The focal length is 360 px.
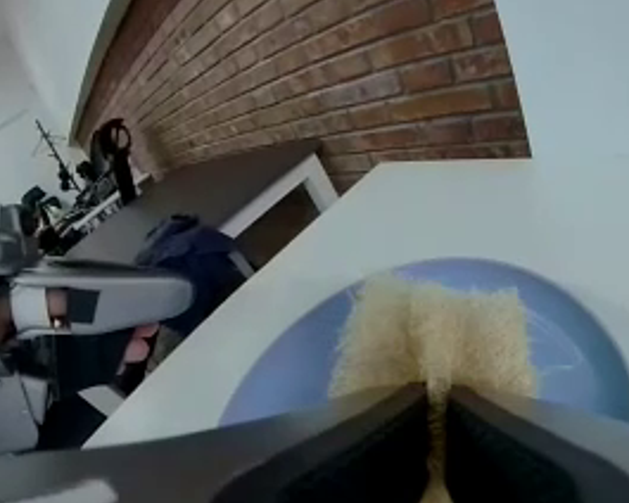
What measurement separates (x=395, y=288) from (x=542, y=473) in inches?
3.15

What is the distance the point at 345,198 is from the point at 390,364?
41.4 centimetres

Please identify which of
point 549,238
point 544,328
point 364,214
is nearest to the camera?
point 544,328

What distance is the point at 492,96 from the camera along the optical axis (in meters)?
0.515

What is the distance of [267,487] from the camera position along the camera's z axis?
6.0 centimetres

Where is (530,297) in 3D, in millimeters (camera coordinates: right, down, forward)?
(132, 33, 195)

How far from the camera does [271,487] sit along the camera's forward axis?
0.060m

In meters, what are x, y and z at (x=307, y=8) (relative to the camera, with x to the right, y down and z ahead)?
(-0.045, -0.504, 0.673)

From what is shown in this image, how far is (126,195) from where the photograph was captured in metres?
1.904

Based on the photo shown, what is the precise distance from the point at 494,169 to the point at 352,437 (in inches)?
15.15

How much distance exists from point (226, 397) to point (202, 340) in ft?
0.341

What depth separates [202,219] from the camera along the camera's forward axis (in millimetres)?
864

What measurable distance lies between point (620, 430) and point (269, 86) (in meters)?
1.029

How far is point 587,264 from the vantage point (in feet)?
0.689

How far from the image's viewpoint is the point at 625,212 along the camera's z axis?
217 mm

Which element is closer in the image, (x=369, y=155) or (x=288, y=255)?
(x=288, y=255)

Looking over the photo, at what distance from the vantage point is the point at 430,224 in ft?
1.176

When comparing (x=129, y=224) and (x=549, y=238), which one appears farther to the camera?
(x=129, y=224)

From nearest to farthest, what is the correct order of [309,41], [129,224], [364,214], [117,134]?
[364,214] < [309,41] < [129,224] < [117,134]

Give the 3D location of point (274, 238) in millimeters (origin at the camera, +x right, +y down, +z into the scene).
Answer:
(-165, -52, 1512)

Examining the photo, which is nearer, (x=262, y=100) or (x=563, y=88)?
(x=563, y=88)

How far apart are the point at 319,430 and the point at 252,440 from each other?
0.048 feet

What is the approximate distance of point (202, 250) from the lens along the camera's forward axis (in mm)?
770
